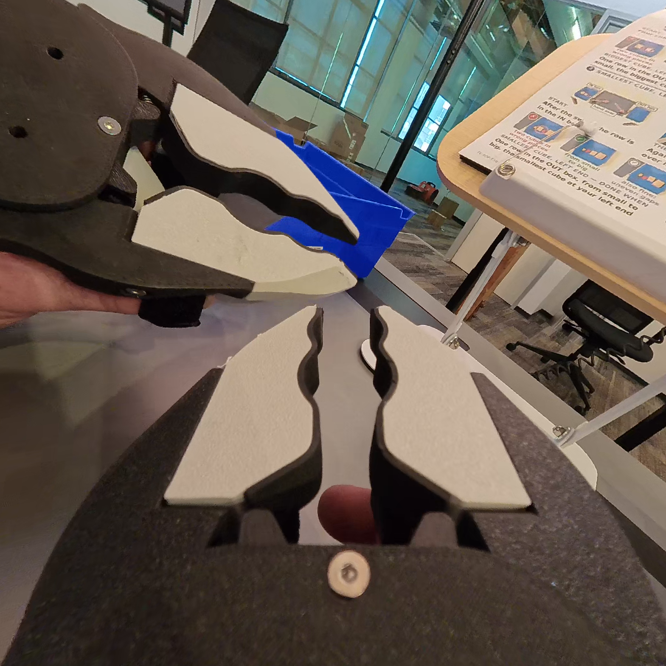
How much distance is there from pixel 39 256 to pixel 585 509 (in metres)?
0.144

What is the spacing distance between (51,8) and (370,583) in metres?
0.172

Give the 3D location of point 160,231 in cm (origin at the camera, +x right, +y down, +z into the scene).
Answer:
(-5.6, -3.3, 11.5)

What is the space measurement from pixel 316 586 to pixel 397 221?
0.396 m

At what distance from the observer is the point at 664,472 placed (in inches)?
81.58

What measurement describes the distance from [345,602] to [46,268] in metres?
0.131

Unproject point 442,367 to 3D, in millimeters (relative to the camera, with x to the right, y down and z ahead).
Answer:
(31, 10, 94)

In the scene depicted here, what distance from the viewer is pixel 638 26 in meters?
0.306

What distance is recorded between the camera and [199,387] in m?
0.088

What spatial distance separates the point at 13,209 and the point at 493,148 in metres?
0.297

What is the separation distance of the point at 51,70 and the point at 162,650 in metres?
0.144

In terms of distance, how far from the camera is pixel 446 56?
1452 millimetres

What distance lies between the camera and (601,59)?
29.0cm

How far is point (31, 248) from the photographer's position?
0.319ft

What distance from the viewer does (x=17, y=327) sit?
7.54 inches

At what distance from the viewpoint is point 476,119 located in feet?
0.960

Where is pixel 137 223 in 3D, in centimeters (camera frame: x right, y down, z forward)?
(-6.1, -3.5, 11.2)

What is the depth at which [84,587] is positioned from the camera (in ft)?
0.169
